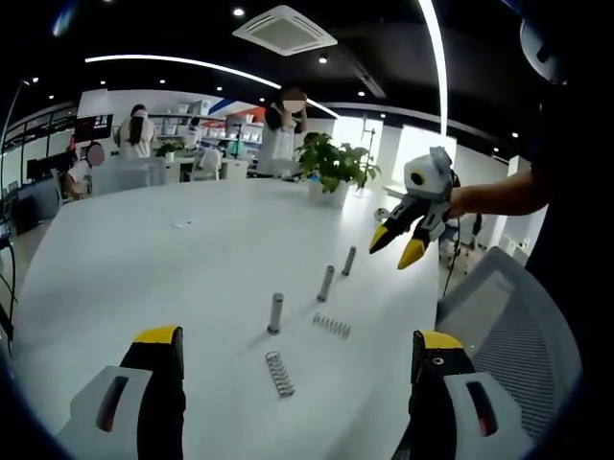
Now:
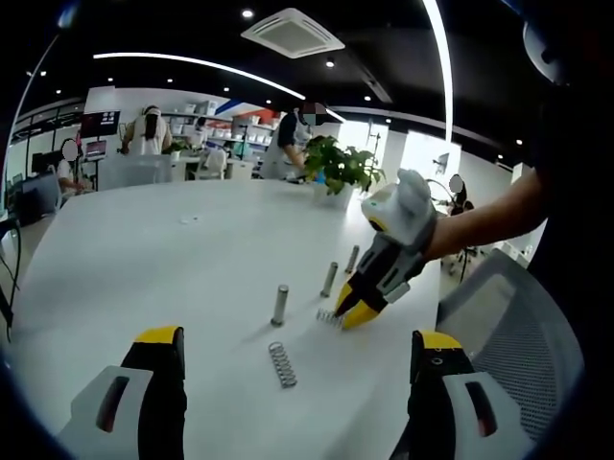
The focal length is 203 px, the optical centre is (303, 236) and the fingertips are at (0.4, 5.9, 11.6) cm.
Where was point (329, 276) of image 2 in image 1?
[325, 280]
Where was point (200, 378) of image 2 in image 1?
[199, 386]
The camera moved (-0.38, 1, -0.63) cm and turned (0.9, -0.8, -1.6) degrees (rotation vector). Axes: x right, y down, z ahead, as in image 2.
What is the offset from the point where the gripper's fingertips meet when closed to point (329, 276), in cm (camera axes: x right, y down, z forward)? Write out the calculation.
In image 1: (325, 280)
Lens distortion: small
With the camera's turn undone = (325, 280) rotated by (-0.9, 0.8, 1.6) degrees = (327, 284)
Shift in y = 284 - 276 = 8 px, too small to triangulate
Estimated depth: about 29.7 cm
Right of the camera: about 4.0 cm
Down from the camera: about 5.9 cm
Offset = (right, down, depth) - fingertips = (4.0, 5.9, 29.7) - (0.4, 5.9, 11.6) = (3.6, 0.0, 18.1) cm
Between the fingers? no
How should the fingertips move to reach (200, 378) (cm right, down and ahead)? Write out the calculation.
In image 1: (199, 386)
Lens distortion: too large to triangulate
Estimated depth: about 13.9 cm
Right of the camera: about -9.6 cm
Down from the camera: about 13.4 cm
Offset = (right, down, depth) - fingertips = (-9.6, 13.4, 13.9) - (0.4, 5.9, 11.6) = (-10.0, 7.5, 2.3) cm
Between the fingers? no
